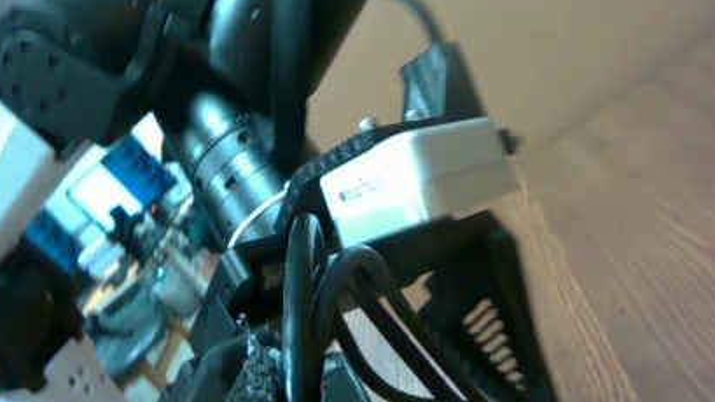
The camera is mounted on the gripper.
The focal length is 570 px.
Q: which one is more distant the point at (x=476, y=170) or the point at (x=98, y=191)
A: point at (x=98, y=191)
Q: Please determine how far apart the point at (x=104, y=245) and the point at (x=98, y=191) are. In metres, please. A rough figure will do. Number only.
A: 0.27
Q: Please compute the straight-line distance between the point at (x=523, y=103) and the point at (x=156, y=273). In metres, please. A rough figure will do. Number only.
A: 1.78
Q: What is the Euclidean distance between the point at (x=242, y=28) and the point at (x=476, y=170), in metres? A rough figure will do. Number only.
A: 0.10
